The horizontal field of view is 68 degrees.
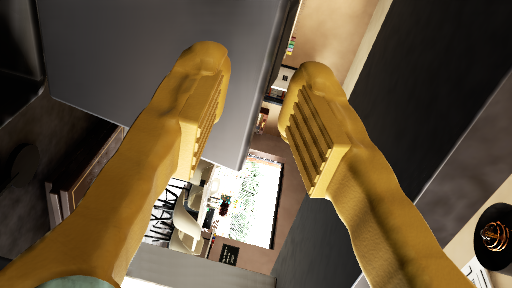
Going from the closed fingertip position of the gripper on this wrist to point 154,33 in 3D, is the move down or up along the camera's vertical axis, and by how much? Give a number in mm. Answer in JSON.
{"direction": "up", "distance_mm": 26}

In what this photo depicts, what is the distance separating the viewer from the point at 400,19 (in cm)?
36.8

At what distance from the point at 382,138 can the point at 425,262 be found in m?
0.262

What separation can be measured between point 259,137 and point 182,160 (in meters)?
10.646

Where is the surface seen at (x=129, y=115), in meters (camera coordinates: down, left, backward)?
(-0.014, 0.061, -0.185)

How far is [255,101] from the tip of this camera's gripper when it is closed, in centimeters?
2.4

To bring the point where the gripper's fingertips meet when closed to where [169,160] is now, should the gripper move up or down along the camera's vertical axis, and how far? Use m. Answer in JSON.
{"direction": "down", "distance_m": 0.023}

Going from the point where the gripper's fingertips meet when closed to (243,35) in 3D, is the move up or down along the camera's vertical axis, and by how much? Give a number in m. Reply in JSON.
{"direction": "up", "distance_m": 0.022}

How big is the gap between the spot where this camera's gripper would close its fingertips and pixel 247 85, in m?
0.021

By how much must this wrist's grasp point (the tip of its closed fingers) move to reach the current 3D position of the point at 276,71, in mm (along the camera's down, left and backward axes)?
(-13, -9, -36)

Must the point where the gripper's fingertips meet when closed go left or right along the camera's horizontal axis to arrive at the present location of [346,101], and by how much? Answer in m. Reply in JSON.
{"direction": "right", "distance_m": 0.029}

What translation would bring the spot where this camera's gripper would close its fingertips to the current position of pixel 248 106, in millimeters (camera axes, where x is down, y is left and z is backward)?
(3, 3, -26)

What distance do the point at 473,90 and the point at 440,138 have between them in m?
0.034

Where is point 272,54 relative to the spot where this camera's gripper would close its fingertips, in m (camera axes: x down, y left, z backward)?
(-0.015, -0.007, -0.011)

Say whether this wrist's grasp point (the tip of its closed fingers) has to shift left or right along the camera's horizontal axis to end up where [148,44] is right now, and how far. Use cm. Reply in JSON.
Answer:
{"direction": "left", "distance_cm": 4.5}

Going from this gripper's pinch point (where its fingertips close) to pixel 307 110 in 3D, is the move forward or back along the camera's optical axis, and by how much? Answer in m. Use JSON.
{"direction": "back", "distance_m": 0.018}

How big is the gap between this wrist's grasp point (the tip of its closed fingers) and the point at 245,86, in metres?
0.022

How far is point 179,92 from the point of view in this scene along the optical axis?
104mm

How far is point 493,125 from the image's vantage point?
201 millimetres

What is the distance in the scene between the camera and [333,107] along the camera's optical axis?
11.5cm
